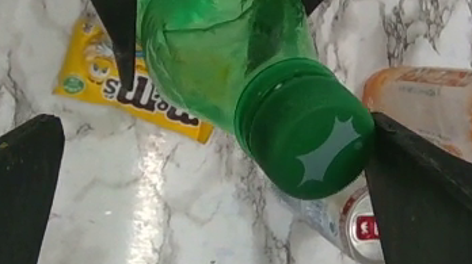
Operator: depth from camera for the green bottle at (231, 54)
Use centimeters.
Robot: 15.8
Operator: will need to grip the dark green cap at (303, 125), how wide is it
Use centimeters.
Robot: 3.6
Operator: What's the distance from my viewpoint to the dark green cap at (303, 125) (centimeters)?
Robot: 12.4
